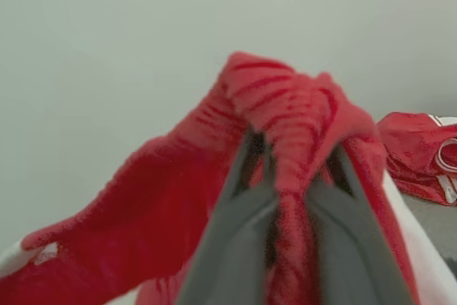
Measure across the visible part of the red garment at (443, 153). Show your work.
Physical span ≈ 11.4 cm
Edge pixels: (433, 201), (451, 117)
Span in the image = √((451 - 433)² + (201 - 117)²) = 86 px
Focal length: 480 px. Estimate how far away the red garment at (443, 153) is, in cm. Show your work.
Distance from the camera = focal length · physical span / span in the image = 480 · 11.4 / 86 = 63.6 cm
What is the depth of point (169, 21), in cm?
72.2
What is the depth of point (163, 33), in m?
0.72
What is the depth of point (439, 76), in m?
1.32
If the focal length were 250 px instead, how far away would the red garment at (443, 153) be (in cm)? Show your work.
Distance from the camera = focal length · physical span / span in the image = 250 · 11.4 / 86 = 33.1 cm
